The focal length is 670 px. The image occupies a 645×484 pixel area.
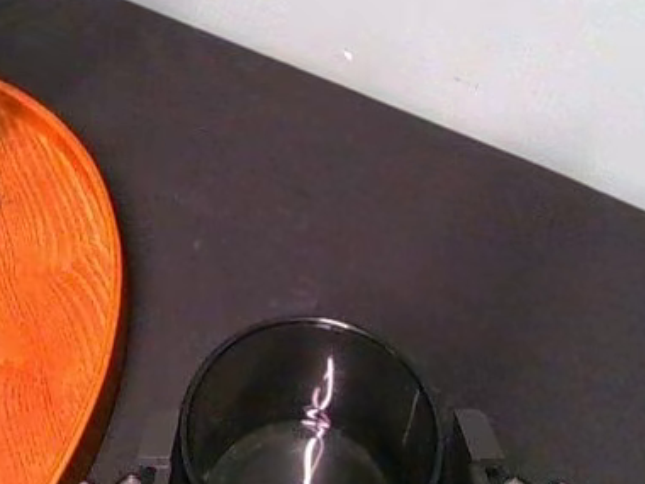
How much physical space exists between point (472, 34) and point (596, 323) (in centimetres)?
13.9

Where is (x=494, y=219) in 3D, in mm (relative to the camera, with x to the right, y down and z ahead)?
(76, -10, 301)

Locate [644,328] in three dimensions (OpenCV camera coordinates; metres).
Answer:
(0.126, 0.034, 0.267)

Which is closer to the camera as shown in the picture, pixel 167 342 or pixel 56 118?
pixel 167 342

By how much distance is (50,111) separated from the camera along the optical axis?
0.308 meters

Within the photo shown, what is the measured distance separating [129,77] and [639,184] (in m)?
0.261

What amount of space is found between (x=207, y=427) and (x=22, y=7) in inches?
12.82

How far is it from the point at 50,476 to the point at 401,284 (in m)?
0.147

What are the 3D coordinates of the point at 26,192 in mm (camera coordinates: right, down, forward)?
(-130, -22, 287)

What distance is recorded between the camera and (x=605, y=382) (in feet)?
0.817

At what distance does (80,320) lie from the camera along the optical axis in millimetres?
245

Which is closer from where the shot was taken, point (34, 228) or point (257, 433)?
point (257, 433)

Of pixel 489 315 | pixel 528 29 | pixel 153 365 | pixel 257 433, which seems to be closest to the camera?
pixel 257 433

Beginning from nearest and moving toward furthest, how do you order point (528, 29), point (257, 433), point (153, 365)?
1. point (257, 433)
2. point (153, 365)
3. point (528, 29)

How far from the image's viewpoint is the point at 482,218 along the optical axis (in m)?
0.301

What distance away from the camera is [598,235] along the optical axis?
0.984 feet

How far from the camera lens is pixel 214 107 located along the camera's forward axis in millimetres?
342

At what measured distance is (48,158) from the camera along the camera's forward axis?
302mm

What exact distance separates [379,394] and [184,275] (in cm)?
10.8

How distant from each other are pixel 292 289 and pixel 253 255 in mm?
24

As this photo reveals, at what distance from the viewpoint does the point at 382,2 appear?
321 millimetres

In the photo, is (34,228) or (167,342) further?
(34,228)

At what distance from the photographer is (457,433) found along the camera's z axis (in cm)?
17.2
